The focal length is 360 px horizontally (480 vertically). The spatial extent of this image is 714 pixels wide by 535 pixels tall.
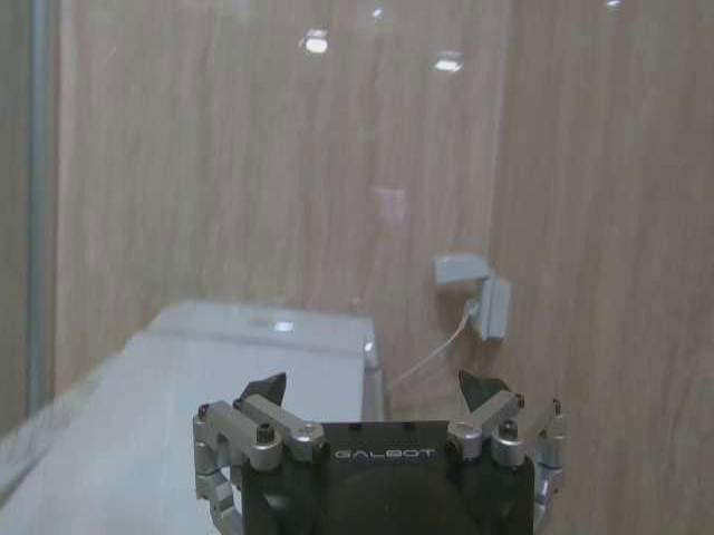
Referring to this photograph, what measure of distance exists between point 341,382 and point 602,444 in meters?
0.33

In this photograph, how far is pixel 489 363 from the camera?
798mm

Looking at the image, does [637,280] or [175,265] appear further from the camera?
[175,265]

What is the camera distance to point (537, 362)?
0.60 meters

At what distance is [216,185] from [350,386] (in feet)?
1.82

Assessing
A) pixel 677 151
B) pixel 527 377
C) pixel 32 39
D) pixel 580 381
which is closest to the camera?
pixel 677 151

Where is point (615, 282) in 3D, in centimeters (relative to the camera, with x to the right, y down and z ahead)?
(30.8, 0.7, 43.6)

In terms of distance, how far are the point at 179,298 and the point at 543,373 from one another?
2.564ft

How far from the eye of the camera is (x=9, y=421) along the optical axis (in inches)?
32.74

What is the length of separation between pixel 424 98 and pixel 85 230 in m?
0.84

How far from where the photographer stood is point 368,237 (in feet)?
2.80

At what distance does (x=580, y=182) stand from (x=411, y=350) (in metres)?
0.44

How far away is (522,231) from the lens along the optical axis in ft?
2.32

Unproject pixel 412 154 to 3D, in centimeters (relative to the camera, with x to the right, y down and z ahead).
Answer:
(11.8, -21.1, 84.2)

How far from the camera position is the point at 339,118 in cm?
85.3

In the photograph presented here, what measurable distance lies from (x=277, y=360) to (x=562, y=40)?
0.62 metres

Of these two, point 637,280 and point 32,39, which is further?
point 32,39

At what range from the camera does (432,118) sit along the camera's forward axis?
2.757 feet

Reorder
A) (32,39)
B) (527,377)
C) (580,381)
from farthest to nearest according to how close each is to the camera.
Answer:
1. (32,39)
2. (527,377)
3. (580,381)

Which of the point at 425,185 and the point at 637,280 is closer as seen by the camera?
the point at 637,280

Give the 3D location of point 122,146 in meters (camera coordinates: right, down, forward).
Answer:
(-0.574, -0.231, 0.856)

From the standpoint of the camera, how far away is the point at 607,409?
1.405ft

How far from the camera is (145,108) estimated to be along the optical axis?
85.8cm
